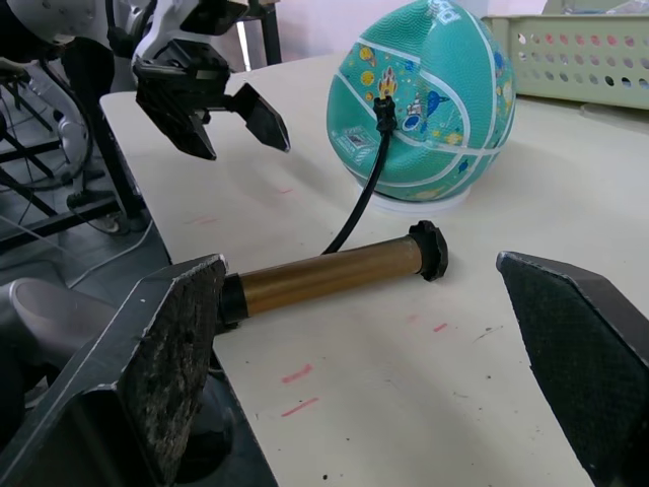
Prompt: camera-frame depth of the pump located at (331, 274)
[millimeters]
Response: I'd estimate 270 mm.

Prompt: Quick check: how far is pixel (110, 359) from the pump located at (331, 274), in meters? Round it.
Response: Roughly 0.22 m in a straight line.

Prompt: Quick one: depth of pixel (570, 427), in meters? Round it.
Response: Maybe 0.07 m.

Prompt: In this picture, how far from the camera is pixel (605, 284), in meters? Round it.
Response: 0.07 m.

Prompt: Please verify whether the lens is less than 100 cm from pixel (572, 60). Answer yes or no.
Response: yes

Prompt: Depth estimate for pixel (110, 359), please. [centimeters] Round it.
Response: Around 6 cm.

